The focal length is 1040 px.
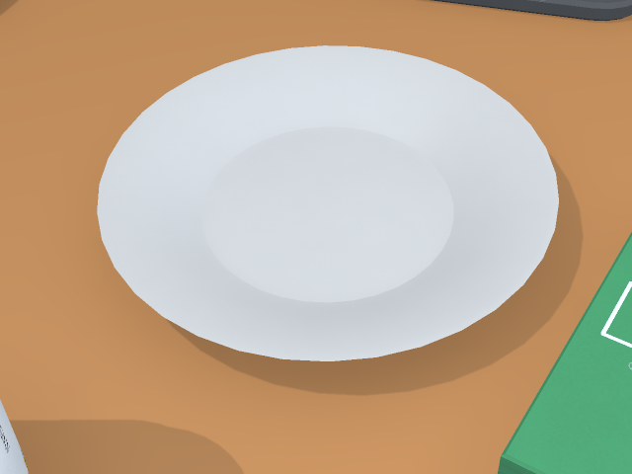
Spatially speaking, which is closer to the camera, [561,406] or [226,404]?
[561,406]

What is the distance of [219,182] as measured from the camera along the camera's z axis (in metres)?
0.416

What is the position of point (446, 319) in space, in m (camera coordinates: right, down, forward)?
(0.044, 0.028, 0.347)

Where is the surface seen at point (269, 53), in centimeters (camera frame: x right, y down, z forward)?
(-2.0, -8.0, 45.1)

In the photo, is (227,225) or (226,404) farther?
(227,225)

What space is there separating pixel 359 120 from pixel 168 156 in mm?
83

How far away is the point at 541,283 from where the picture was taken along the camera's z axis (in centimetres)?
37.9

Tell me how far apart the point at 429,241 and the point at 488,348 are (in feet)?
0.167

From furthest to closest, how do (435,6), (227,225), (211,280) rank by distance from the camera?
(435,6), (227,225), (211,280)

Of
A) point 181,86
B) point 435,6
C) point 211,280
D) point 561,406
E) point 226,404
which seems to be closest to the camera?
point 561,406

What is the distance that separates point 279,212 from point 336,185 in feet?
0.088

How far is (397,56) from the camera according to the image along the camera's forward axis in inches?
17.61

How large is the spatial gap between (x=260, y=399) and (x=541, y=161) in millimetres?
144

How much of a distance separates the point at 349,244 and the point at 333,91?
8.5 cm

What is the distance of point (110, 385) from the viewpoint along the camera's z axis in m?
0.352

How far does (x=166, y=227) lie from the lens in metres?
0.390

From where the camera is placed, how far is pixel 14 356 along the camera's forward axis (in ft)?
1.188

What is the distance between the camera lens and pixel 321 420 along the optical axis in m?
0.340

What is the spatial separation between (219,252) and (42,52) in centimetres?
16.5

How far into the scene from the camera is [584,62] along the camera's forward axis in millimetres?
472

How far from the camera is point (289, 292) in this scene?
1.227 ft

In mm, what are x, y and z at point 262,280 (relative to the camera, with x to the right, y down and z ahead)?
(-20, 16, 378)

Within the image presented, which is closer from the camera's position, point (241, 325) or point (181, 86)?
point (241, 325)
